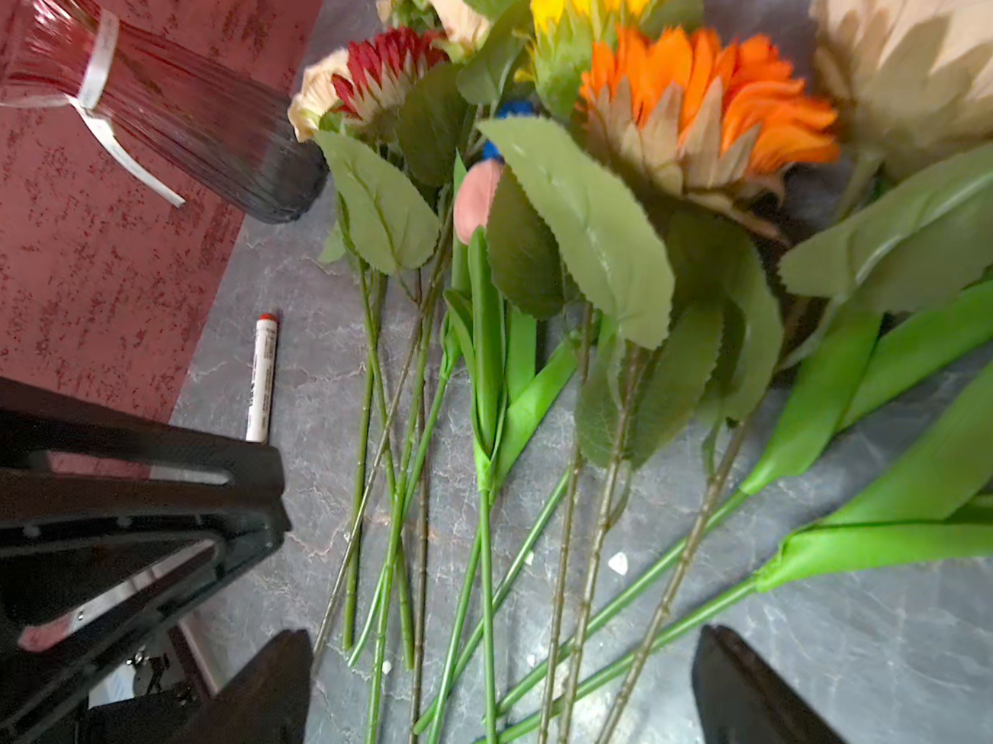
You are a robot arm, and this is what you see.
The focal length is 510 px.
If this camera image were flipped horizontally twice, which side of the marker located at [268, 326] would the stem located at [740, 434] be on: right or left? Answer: right
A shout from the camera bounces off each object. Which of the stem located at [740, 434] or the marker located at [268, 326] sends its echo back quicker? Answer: the stem
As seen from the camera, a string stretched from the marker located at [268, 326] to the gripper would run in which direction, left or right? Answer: right
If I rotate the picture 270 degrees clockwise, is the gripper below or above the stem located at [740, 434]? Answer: below
